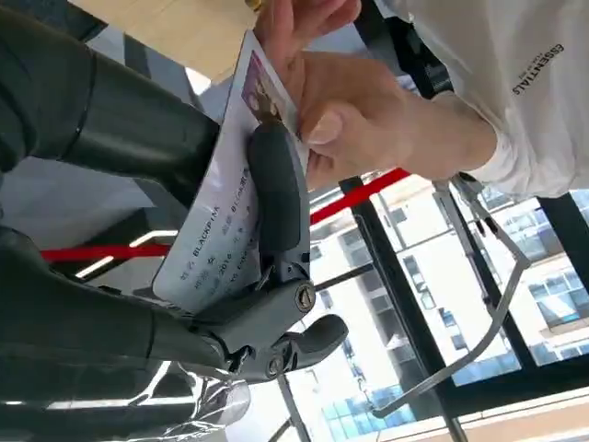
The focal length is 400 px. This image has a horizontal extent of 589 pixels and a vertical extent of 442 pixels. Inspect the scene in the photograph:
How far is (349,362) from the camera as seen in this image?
3401mm

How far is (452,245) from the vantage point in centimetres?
314.1

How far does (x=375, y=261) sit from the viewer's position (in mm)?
3299

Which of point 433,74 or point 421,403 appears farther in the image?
point 421,403

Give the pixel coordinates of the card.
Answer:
[232, 215]

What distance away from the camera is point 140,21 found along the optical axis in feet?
1.380

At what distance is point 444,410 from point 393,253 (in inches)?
48.25

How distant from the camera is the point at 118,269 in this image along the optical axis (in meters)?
3.146

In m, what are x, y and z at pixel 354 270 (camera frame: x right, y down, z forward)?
(0.509, 0.419, 3.407)

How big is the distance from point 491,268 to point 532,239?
1.417 feet

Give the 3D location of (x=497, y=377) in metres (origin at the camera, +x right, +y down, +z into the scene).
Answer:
(1.447, 1.116, 2.874)

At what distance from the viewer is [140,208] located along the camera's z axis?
3019 mm

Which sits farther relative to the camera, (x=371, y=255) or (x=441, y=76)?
(x=371, y=255)

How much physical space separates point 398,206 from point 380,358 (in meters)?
1.269

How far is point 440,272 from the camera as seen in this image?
3156mm

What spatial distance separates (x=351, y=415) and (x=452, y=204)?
1.954 meters

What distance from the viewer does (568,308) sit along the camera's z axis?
2.783 meters

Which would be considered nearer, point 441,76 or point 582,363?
point 441,76
